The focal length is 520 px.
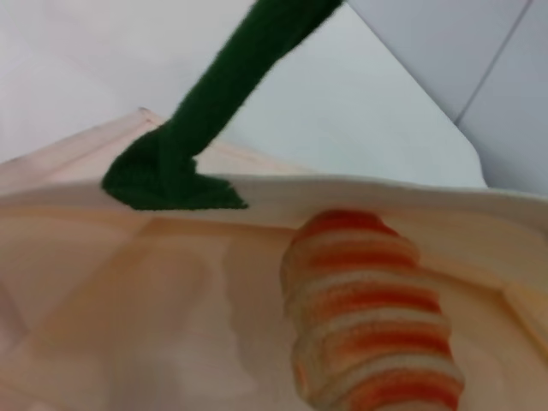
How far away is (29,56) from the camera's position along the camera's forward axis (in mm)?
448

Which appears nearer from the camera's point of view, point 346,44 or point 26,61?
point 26,61

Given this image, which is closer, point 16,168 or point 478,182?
point 16,168

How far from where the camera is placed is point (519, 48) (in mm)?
471

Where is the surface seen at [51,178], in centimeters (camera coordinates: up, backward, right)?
(2.0, -36.2, -15.8)

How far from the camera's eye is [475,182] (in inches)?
18.81

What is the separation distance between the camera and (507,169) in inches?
19.78

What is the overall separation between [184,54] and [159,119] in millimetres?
106

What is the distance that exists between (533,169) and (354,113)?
0.172 metres

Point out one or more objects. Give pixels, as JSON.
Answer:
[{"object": "bread", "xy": [368, 318]}]

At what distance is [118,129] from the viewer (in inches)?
16.16

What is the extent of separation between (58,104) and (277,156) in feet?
0.589

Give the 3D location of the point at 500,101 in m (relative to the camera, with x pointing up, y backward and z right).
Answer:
(0.100, -0.498, 0.210)

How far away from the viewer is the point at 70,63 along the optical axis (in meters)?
0.454

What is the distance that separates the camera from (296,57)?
1.807 feet

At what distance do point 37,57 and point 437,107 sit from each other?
38.9cm

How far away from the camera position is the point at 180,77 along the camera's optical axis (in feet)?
1.566
